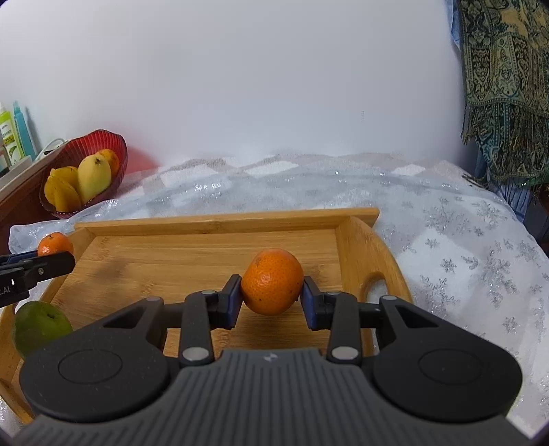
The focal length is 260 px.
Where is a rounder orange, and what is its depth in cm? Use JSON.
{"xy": [271, 284], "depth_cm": 12.2}
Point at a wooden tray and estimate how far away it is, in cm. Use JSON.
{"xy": [126, 260], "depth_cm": 23.7}
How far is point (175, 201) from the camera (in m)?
0.355
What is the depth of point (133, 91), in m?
0.452
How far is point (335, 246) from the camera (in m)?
0.221
